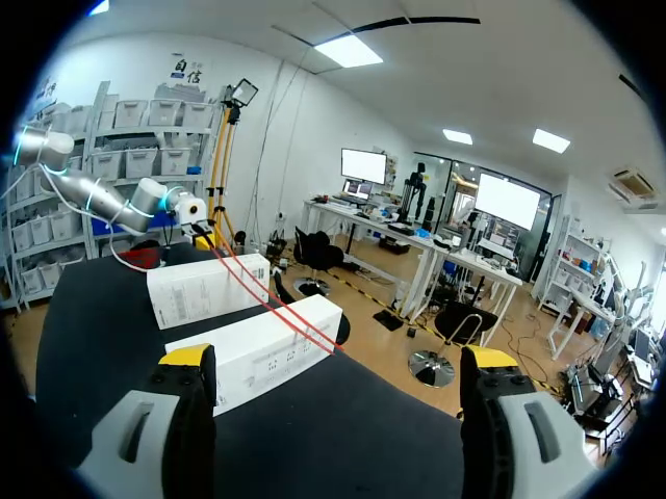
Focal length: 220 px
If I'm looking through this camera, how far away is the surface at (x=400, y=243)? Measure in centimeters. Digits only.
389.8
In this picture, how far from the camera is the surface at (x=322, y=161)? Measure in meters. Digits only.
3.243
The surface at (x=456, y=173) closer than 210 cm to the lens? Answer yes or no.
No.
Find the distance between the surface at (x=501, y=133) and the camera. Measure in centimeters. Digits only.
246.1
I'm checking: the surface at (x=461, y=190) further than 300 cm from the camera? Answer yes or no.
Yes.
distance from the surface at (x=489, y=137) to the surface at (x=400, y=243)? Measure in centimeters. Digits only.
273.6
